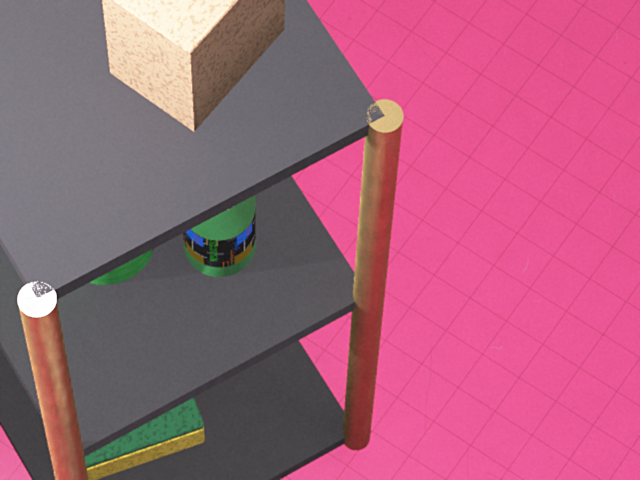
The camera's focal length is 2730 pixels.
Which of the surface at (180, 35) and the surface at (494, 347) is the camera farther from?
the surface at (494, 347)
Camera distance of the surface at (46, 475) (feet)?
6.2ft
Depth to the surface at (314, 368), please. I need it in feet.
6.3ft
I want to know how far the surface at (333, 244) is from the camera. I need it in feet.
5.6ft
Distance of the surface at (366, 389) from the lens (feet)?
5.9ft
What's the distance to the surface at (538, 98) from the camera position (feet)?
6.7ft
